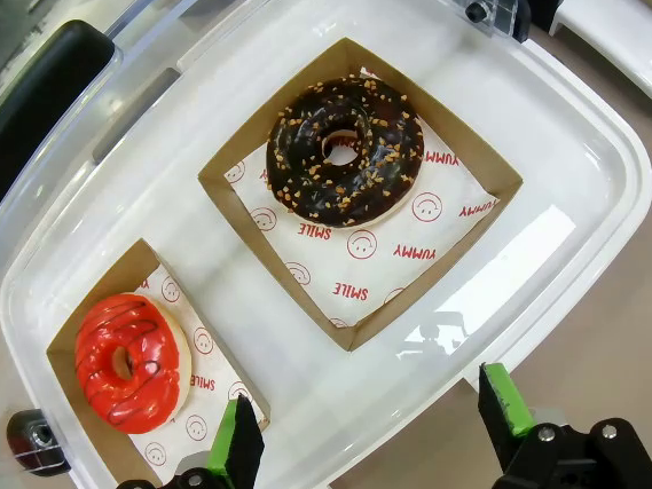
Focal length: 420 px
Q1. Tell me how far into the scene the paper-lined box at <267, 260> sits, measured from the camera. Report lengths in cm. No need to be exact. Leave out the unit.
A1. 24

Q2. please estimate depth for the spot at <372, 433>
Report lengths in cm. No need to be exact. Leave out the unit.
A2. 22

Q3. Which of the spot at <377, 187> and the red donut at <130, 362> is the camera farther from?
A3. red donut at <130, 362>

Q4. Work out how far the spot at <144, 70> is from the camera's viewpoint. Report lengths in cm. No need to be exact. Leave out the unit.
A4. 28

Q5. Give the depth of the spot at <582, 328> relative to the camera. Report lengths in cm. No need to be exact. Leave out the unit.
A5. 21

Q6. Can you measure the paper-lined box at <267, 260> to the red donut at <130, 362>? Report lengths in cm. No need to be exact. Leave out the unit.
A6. 12

